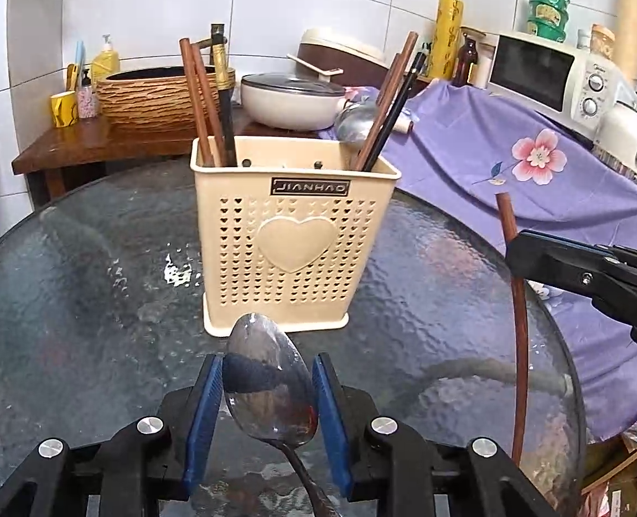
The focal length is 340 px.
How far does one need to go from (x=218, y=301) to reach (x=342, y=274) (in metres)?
0.102

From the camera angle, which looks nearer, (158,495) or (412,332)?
(158,495)

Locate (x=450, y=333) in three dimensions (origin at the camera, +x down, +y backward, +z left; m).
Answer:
(0.078, -0.338, -0.142)

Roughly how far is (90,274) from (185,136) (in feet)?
1.667

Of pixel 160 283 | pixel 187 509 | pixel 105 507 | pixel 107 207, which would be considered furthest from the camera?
pixel 107 207

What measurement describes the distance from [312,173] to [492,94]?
3.328ft

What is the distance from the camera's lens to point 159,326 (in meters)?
0.276

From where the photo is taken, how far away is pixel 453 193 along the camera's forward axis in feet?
2.579

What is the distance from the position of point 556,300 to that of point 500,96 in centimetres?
66.2

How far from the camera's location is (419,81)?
1.149m

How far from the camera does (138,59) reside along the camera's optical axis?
0.878 m

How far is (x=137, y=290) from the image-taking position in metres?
0.306

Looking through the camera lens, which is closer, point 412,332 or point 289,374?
point 289,374

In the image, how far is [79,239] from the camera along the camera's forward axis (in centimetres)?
35.4

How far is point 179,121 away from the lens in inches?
28.19

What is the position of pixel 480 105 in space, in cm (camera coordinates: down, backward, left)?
(-46.9, -89.0, -51.2)

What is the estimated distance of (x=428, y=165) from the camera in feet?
2.669

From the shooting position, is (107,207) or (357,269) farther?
(107,207)

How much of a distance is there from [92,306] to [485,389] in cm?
39.2

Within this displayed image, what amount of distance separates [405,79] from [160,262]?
0.307 meters

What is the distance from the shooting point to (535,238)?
121mm

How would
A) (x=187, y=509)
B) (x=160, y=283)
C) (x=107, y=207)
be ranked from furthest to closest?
(x=107, y=207)
(x=160, y=283)
(x=187, y=509)

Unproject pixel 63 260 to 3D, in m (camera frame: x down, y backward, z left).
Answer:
(-0.001, -0.317, 0.296)
